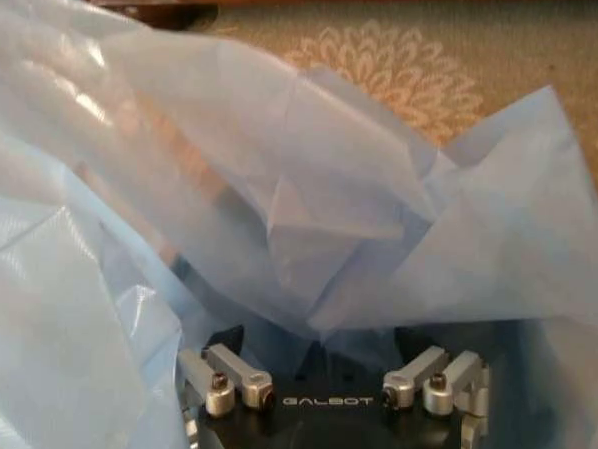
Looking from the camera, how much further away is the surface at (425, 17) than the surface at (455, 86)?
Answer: 3.9 in
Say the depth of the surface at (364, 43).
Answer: 27.1 in
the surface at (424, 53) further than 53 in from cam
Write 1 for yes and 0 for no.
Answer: 0
